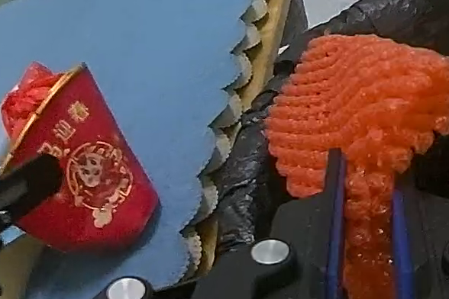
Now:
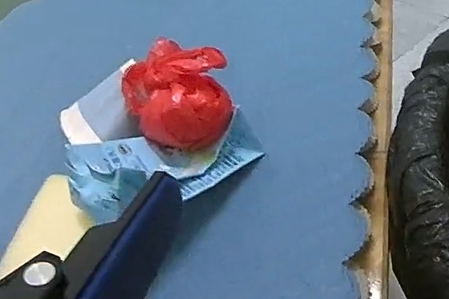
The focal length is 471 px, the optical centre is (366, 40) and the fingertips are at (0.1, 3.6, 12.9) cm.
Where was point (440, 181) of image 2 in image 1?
[249, 216]
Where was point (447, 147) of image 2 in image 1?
[267, 174]
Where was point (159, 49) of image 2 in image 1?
[29, 76]
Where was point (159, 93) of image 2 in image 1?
[20, 123]
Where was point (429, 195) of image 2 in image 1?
[233, 231]
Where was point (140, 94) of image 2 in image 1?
[12, 123]
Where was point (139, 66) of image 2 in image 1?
[15, 93]
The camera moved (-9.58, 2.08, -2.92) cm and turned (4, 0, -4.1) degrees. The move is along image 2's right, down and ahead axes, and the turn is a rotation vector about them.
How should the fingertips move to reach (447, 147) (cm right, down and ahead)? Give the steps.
In image 1: (267, 174)
Lens distortion: small
With the camera's turn undone = (267, 174) rotated by (-4, 0, 4.1) degrees = (254, 203)
Shift in x = 254 - 447 = -193 px
Pixels from centre = 254 - 366 = -112 px
Depth = (focal length * move right - pixels from centre * move ahead) / shift = (471 * (-9.58) - (-112) * (-2.92)) / (-193) = (-4512.18 - 327.04) / (-193) = -4839.22 / (-193) = 25.1 cm
Right of the camera ≈ 4.4 cm
Down from the camera ≈ 5.9 cm
Offset = (right, down, depth) - fingertips = (4.4, 5.9, 25.1) - (0.1, 3.6, 12.9) = (4.3, 2.3, 12.2) cm
Between the fingers? no
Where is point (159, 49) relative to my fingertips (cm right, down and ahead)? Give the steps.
In image 1: (29, 76)
Lens distortion: too large to triangulate
Depth by eye ≈ 28.4 cm
Right of the camera ≈ -13.4 cm
Down from the camera ≈ 0.6 cm
Offset = (right, down, depth) - fingertips = (-13.4, 0.6, 28.4) - (0.1, 3.6, 12.9) = (-13.5, -3.0, 15.5) cm
Between the fingers? no
